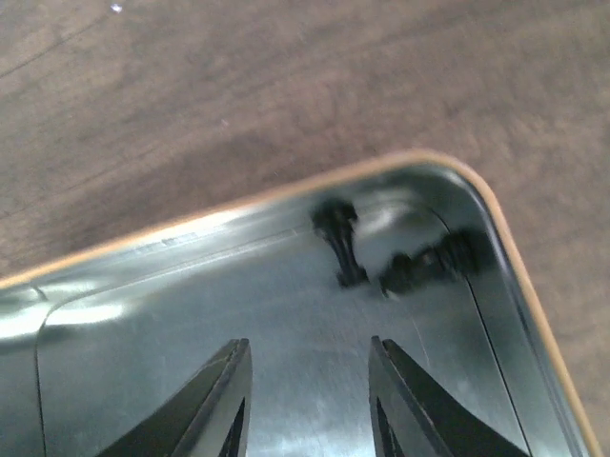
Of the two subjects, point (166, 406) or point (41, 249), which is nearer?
point (166, 406)

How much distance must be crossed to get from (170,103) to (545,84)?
0.165 metres

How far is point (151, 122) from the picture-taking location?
178 millimetres

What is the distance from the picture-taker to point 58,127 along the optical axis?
0.612ft

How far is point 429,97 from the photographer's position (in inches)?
6.17

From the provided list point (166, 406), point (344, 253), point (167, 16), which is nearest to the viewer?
point (166, 406)

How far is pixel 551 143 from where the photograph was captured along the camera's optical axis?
145 mm

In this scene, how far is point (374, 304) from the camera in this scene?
0.466ft

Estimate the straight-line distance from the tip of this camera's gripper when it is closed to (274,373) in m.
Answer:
0.055

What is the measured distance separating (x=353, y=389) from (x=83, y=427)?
0.113 m

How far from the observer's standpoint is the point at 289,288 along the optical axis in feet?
0.487

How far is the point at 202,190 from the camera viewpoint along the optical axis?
0.546ft

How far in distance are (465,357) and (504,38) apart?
13.2 centimetres

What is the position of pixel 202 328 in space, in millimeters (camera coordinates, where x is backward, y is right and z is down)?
(-151, -41, 41)

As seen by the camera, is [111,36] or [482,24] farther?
[111,36]

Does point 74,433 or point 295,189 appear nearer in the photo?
point 295,189

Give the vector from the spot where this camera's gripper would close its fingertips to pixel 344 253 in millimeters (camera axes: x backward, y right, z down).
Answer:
(-40, 13, -25)

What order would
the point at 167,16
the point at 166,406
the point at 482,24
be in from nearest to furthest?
1. the point at 166,406
2. the point at 482,24
3. the point at 167,16

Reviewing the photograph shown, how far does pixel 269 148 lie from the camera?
0.541 feet

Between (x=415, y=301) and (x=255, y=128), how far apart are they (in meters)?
0.101

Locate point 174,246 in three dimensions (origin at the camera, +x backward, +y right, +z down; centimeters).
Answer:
(-12.7, -4.4, 0.6)

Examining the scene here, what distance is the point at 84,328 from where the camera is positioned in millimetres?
160

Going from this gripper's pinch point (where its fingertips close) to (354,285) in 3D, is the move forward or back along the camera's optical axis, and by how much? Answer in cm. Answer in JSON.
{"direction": "forward", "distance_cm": 3.8}

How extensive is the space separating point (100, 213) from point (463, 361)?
0.167 metres

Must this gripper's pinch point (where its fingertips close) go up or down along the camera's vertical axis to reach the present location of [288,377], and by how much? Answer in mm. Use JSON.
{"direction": "down", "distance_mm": 23}

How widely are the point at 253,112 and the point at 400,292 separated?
103mm

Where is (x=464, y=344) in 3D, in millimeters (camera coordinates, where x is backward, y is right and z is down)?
(-134, 58, 42)
